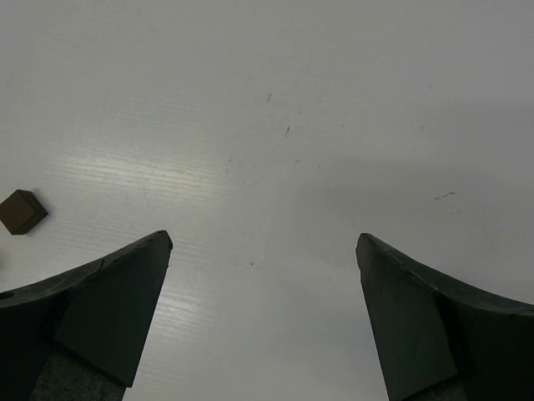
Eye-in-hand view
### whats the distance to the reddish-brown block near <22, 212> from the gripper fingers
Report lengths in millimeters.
255 millimeters

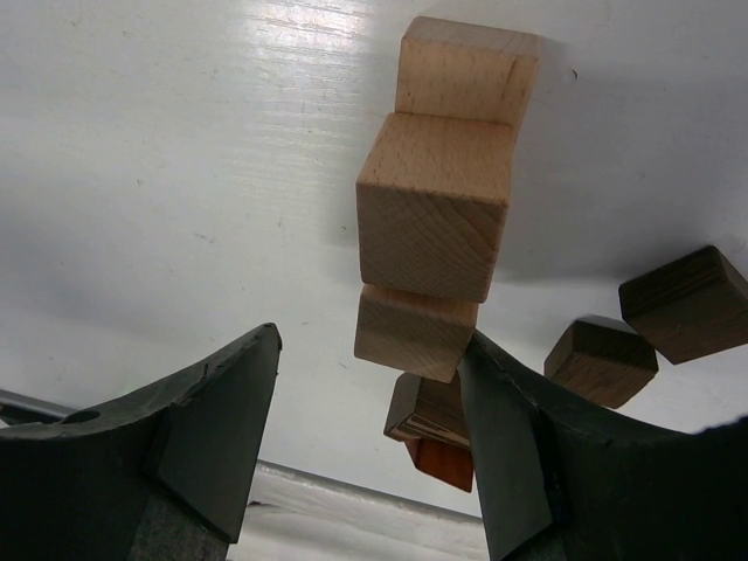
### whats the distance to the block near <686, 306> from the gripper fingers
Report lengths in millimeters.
96 millimeters

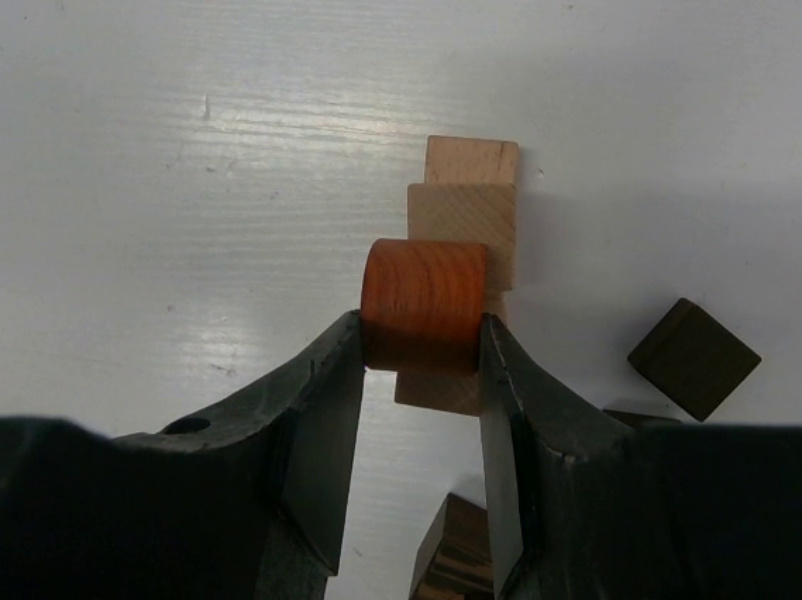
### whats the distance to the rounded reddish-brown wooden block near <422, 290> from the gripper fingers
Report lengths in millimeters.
13 millimeters

